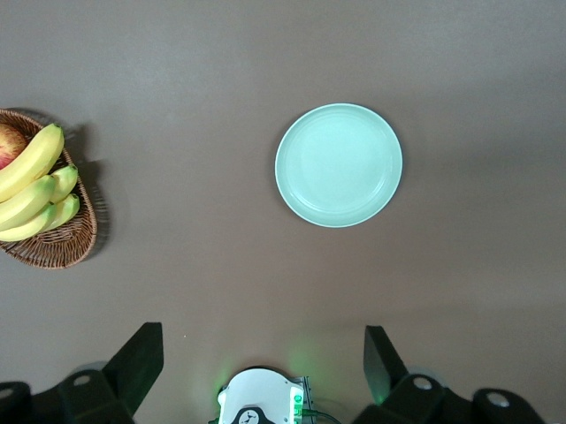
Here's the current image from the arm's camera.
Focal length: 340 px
Measured only along the gripper's pointing direction, how far away from the fingertips is the mint-green plate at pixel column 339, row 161 in millimetres? No need to be exact.
401 millimetres

The mint-green plate — how much sideways and how much up or down to line up in millimetres? No need to be exact.
right: 96 millimetres, then up: 116 millimetres

